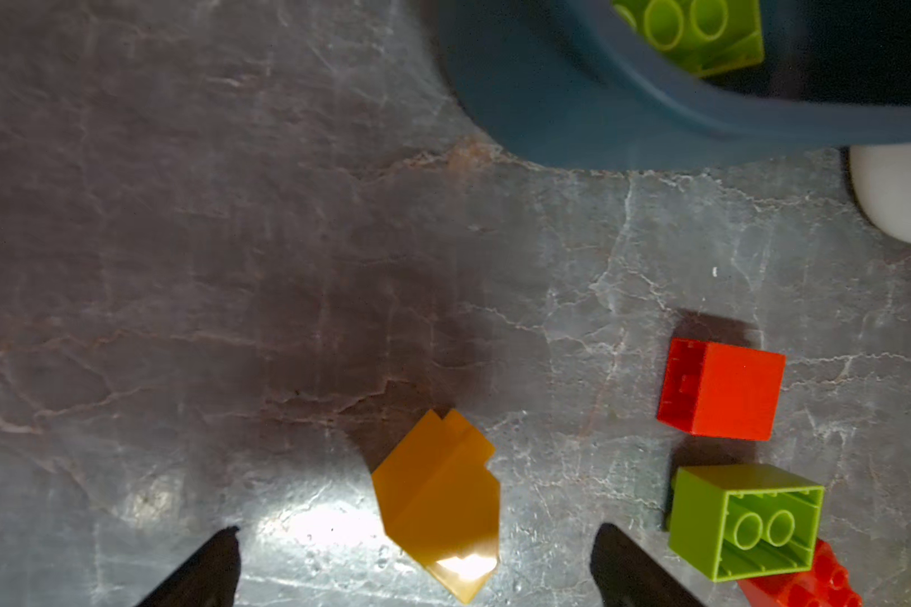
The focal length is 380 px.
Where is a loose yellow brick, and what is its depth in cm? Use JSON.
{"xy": [436, 498], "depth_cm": 9.7}
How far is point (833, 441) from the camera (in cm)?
17.5
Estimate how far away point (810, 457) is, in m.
0.17
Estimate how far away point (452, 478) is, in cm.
9.8
